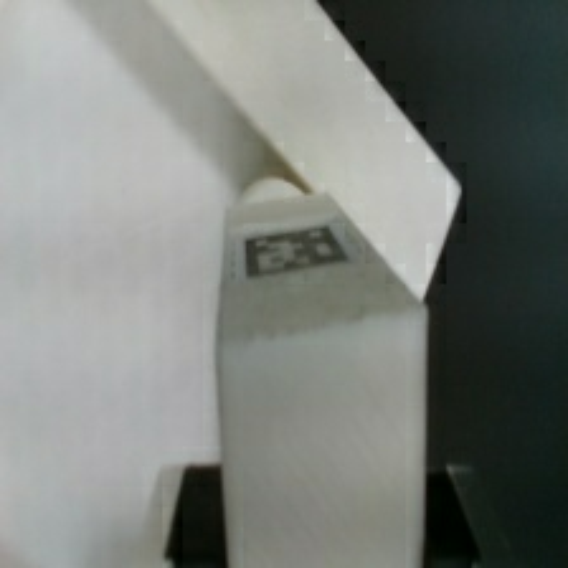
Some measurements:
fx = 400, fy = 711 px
Query: Tell which is farther away: the spot at [521, 183] or the spot at [391, 181].
Result: the spot at [521, 183]
Query: What's the z-distance of the spot at [259, 74] from the camera?
Result: roughly 12.0 cm
Query: What's the length of the vector from the spot at [391, 181] to the spot at [310, 102]?
Result: roughly 3.0 cm
Query: Along the viewing direction, how far away is the spot at [439, 226]?
Result: roughly 13.3 cm
Query: Please compare the spot at [323, 67] and the spot at [188, 434] and say which is nearer to the camera.
Result: the spot at [323, 67]
Query: Tell me the distance between the camera and the spot at [310, 102].
Result: roughly 12.3 cm
